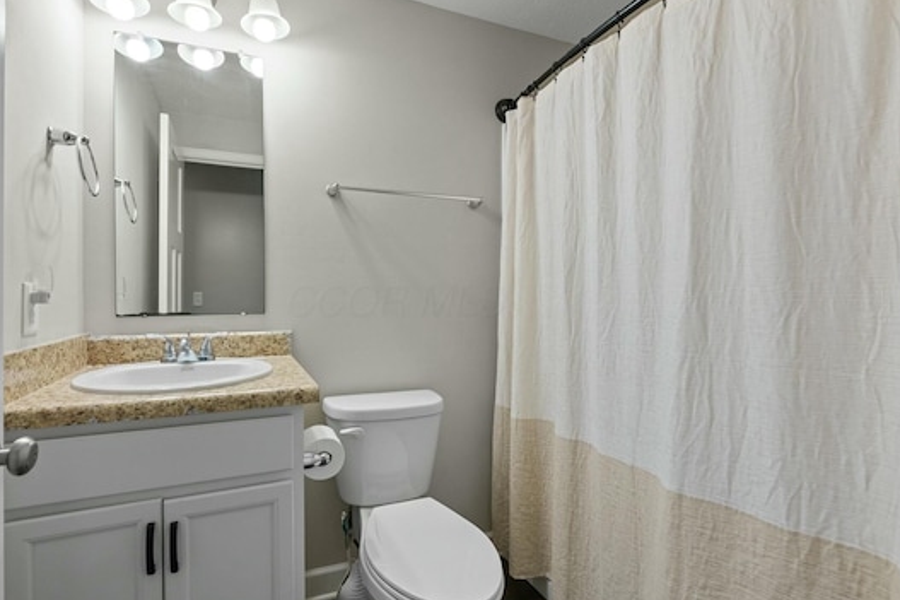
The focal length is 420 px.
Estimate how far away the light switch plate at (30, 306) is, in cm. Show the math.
Edge pixels: (29, 281), (29, 337)
Physical size ≈ 13.3 cm
Size in pixels = 337 − 281 = 56 px
Distance from the camera = focal length × physical size / size in pixels = 420 × 13.3 / 56 = 99.8 cm
